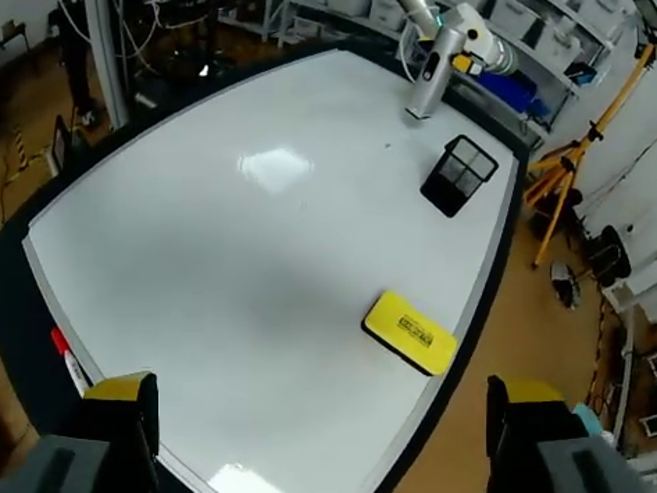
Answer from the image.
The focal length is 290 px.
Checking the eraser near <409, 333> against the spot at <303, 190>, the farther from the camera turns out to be the spot at <303, 190>.
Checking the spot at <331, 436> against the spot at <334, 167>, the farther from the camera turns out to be the spot at <334, 167>.
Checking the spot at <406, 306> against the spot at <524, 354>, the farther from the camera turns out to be the spot at <524, 354>.
